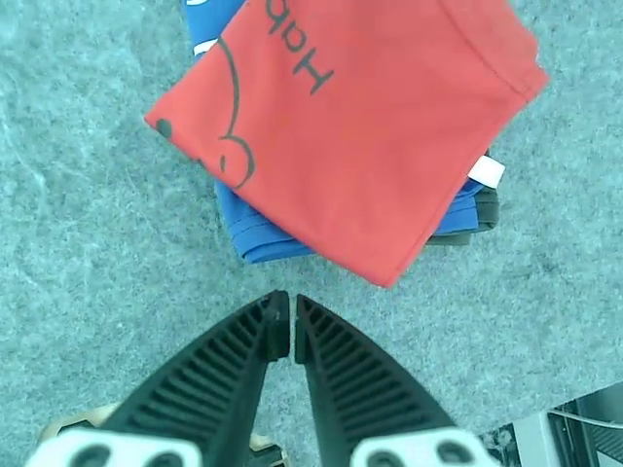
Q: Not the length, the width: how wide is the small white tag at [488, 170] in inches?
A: ~0.6 inches.
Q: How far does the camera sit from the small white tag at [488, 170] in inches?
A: ~9.1 inches.
